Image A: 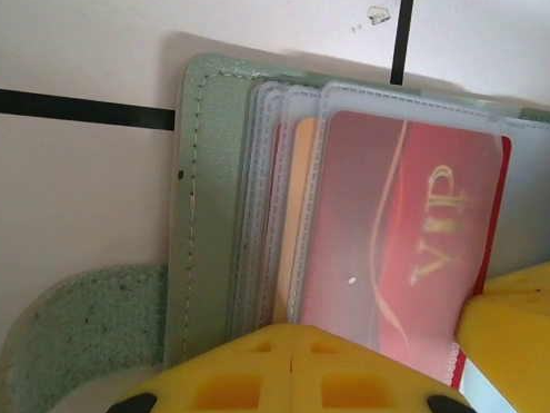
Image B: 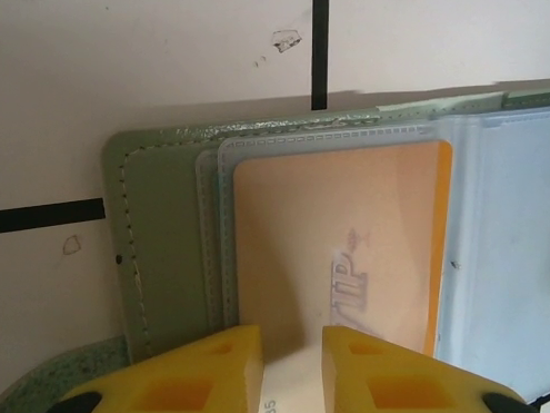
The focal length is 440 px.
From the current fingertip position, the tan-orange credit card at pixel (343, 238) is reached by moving 12 millimetres right, 17 millimetres up and 15 millimetres forward.
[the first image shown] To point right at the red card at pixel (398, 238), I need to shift 25 millimetres right and 15 millimetres up.
